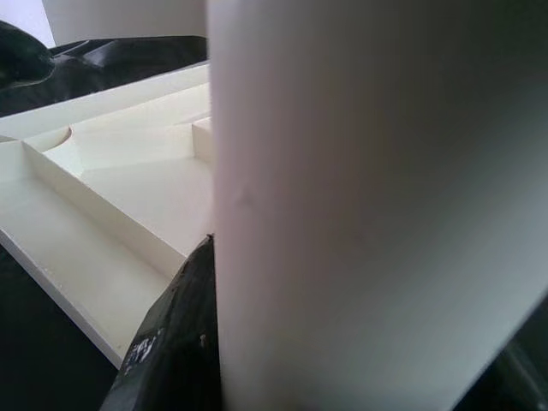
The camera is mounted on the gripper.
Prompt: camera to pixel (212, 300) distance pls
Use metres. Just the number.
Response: 0.063

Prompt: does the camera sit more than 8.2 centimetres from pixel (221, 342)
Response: no

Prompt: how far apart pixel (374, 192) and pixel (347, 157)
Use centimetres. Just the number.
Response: 0.7

